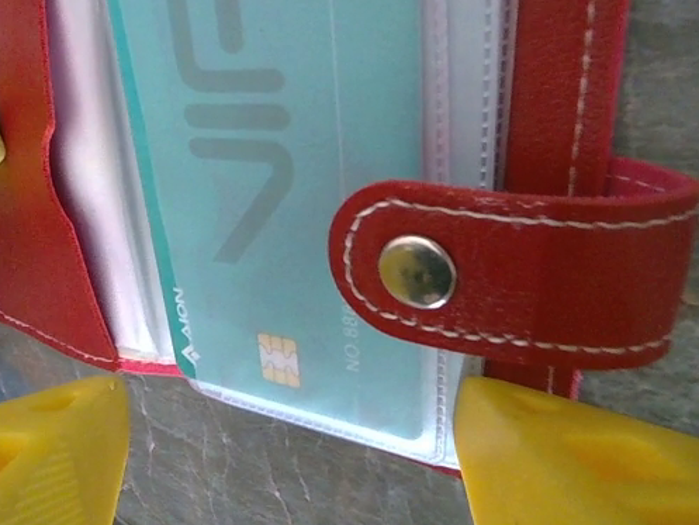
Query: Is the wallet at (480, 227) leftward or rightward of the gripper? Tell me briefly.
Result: Easy: right.
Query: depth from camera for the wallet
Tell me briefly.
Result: 65 mm, roughly.
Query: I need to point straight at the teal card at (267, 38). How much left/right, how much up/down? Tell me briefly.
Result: Translate 4 mm to the left and 58 mm up.
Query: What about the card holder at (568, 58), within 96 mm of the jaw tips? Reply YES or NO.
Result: YES
